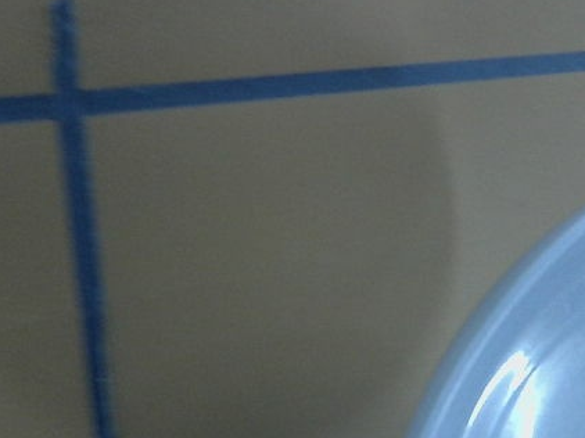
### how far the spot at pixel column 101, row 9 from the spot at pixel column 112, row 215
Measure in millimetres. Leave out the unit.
77

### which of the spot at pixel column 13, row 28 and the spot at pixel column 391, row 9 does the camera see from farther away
spot at pixel column 391, row 9

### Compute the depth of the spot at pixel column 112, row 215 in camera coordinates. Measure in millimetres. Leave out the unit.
256

